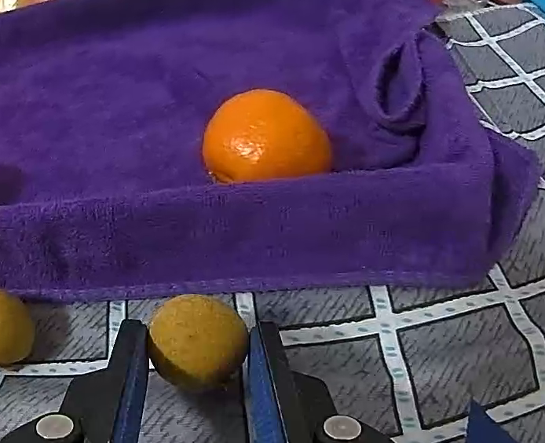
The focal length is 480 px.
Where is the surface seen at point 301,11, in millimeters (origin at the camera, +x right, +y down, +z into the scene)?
(21, -126, 273)

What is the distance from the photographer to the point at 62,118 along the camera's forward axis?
227 mm

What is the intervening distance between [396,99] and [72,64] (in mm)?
195

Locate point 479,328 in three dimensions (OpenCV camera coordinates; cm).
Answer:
(6.4, 3.2, 13.6)

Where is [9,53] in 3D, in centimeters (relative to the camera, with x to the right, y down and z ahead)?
(-17.4, -11.5, 27.7)

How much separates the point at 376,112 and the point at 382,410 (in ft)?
0.360

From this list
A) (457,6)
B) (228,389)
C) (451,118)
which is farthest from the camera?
(457,6)

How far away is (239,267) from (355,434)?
78 mm

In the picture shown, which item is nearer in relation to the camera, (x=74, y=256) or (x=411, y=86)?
(x=74, y=256)

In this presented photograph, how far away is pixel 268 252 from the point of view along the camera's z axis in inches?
5.68

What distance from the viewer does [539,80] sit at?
220mm

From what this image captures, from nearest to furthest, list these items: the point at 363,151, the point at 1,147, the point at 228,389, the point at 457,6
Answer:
the point at 228,389 < the point at 363,151 < the point at 1,147 < the point at 457,6

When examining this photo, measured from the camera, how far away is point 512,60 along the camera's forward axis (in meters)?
0.235

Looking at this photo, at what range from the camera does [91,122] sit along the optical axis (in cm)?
22.1

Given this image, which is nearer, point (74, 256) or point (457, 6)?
point (74, 256)

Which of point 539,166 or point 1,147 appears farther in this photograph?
point 1,147

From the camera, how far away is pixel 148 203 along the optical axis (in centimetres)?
13.5

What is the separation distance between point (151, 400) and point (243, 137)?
84 millimetres

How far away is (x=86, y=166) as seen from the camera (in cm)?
19.9

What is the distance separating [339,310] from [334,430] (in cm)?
7.0

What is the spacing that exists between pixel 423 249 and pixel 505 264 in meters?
0.035

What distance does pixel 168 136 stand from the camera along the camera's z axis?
0.208m

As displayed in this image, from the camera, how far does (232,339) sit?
110 mm
